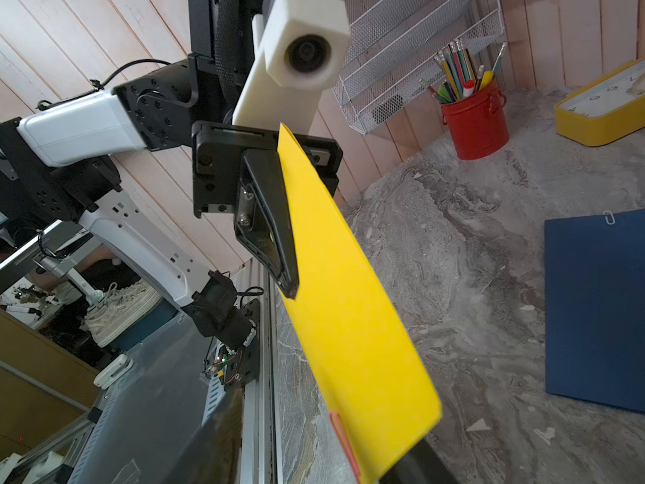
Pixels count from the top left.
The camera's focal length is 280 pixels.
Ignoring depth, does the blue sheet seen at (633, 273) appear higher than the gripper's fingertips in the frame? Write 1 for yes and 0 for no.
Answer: 1.
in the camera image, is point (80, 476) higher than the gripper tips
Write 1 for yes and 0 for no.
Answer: 0.
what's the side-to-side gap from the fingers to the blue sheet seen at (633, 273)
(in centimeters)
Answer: It comes to 31.6 cm to the right.
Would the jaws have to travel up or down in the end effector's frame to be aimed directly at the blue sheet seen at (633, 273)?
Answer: Move the gripper down.
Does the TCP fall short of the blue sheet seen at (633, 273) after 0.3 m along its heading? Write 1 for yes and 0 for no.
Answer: 0
